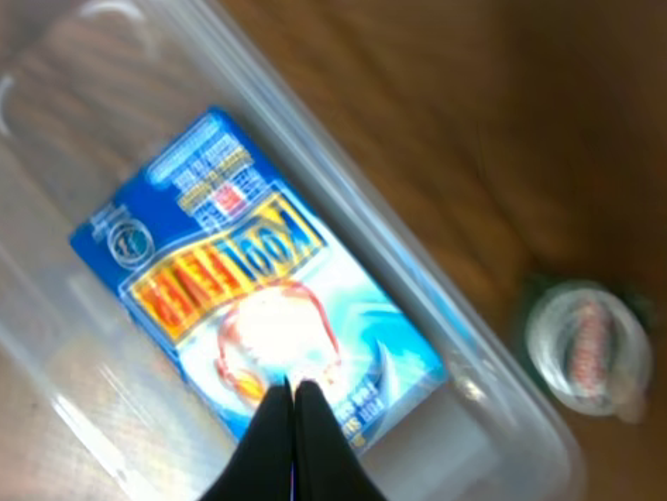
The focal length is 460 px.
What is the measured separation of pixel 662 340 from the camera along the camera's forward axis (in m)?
0.28

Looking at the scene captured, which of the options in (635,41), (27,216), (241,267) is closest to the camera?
(241,267)

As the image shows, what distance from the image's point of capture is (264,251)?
0.721ft

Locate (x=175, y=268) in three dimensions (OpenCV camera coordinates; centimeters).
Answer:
(-7.7, 0.9, 21.7)

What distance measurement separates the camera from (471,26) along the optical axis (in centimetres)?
25.9

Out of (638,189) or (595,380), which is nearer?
(595,380)

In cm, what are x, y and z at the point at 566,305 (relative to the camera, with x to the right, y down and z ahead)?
(11.8, 2.8, 24.4)

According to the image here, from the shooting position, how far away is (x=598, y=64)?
0.874ft

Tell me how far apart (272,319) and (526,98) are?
7.30 inches

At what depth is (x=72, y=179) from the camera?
241 mm

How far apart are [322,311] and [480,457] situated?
0.13 metres

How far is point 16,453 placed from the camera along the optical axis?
24.4 centimetres

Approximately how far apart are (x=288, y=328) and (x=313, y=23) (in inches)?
6.52

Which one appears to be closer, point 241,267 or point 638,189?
point 241,267

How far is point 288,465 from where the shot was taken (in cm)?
6.7

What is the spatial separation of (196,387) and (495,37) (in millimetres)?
246

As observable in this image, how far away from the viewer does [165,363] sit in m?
0.25

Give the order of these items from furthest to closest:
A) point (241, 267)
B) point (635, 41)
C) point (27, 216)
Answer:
point (635, 41)
point (27, 216)
point (241, 267)

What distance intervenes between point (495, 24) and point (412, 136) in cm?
7.7

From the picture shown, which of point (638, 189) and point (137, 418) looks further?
point (638, 189)

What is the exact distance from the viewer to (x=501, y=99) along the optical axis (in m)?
0.26

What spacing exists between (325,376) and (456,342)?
8.3cm

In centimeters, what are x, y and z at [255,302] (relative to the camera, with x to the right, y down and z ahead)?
(-3.8, 2.5, 22.1)
